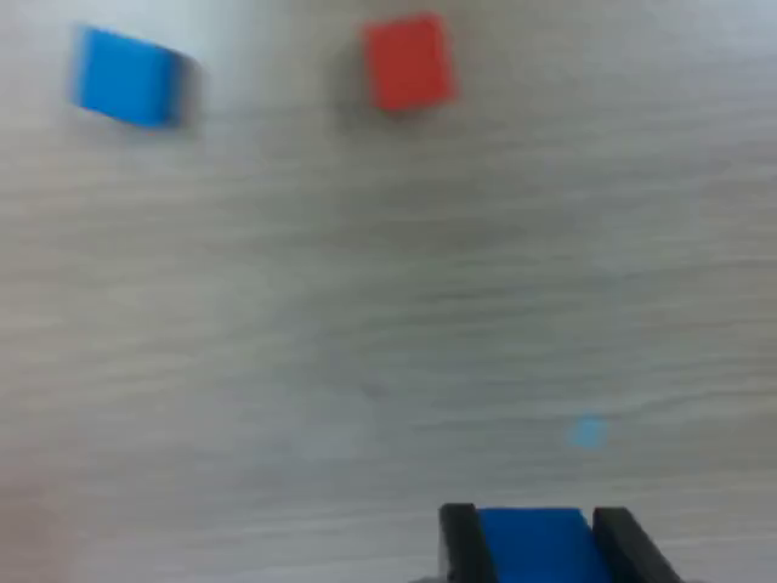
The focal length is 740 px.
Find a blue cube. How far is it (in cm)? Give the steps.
Location: (130, 78)
Opposite edges: (81, 69), (178, 91)
Apparent size = sqrt((178 - 81)^2 + (91 - 69)^2) = 99 px
Physical size: about 3.2 cm
Depth = focal length * physical size / apparent size = 740 * 3.2 / 99 = 23.9 cm
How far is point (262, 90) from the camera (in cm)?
26.4
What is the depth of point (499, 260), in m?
0.28
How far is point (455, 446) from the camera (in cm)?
30.2
